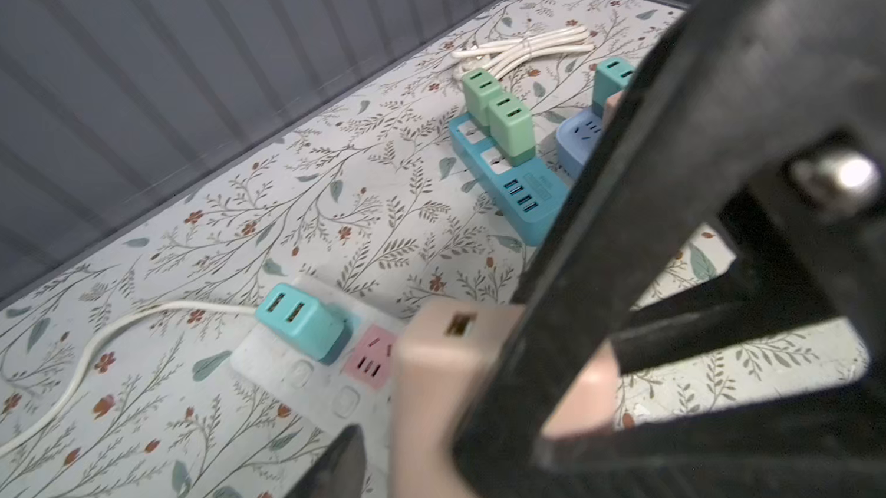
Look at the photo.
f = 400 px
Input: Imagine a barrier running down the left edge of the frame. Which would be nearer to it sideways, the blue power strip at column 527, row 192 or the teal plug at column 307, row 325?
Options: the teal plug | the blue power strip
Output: the teal plug
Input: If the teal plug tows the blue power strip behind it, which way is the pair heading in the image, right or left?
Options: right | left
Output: left
